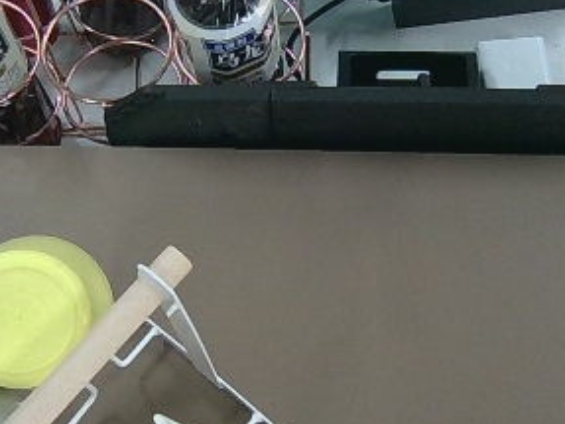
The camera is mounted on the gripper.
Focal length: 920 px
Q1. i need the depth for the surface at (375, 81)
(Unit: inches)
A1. The surface at (375, 81) sits about 26.5 inches away.

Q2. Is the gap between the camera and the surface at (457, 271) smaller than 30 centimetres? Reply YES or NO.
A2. NO

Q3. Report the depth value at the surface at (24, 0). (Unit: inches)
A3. It's about 25.1 inches away.

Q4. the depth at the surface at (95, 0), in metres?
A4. The surface at (95, 0) sits about 0.658 metres away.

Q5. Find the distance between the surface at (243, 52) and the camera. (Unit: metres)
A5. The surface at (243, 52) sits about 0.548 metres away.

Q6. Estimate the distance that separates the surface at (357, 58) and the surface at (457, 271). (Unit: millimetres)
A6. My estimate is 202 millimetres.

